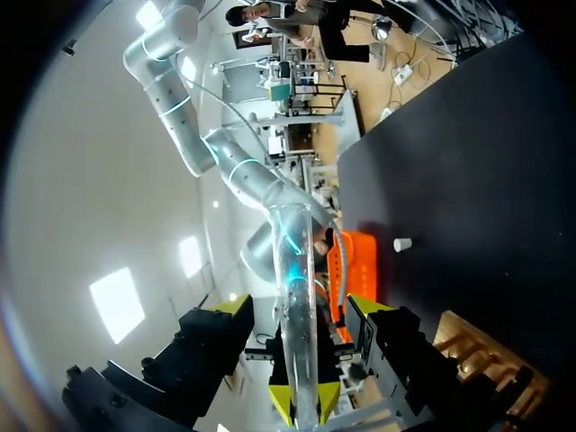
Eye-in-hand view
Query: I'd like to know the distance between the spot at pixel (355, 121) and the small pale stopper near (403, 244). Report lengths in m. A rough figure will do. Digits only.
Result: 1.97
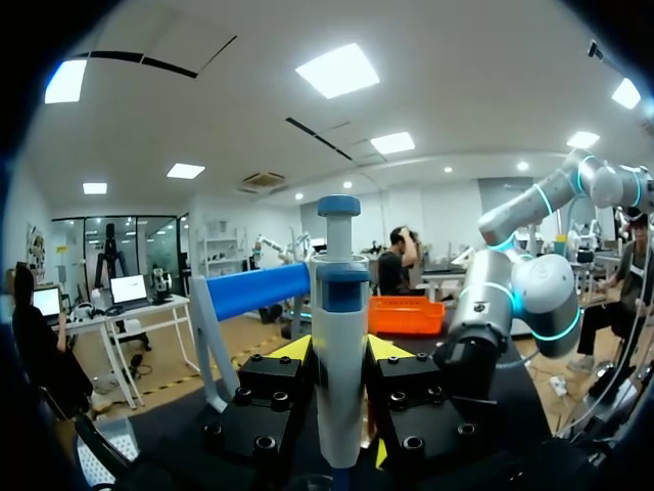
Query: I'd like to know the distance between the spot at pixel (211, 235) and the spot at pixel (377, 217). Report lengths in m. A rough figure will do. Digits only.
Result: 4.18
